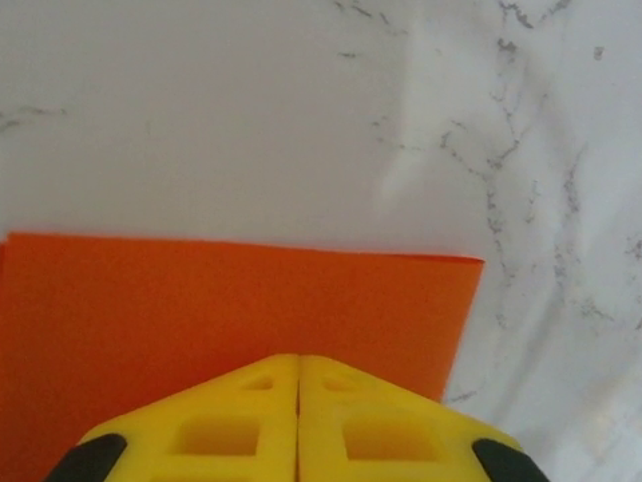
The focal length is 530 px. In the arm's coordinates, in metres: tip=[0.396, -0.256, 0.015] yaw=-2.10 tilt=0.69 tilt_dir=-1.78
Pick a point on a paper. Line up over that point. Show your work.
Paper: at (202, 316)
Where the gripper would land: (291, 377)
Error right in the image ≈ -0.017 m
Error up in the image ≈ 0.018 m
Image right, in the arm's axes = (cos(yaw), sin(yaw)) = (cos(-2.10), sin(-2.10)) = (-0.505, -0.863)
Image up, in the arm's axes = (-sin(yaw), cos(yaw)) = (0.863, -0.505)
Move = error right × image right + error up × image up = -0.017 × (-0.505, -0.863) + 0.018 × (0.863, -0.505) = (0.024, 0.006) m
New position = tip + move = (0.396, -0.256) + (0.024, 0.006) = (0.420, -0.250) m
Length of the move = √(0.024² + 0.006²) = 0.025 m
Already lined up (within 0.02 m)? 0.025 ≥ 0.02, so no
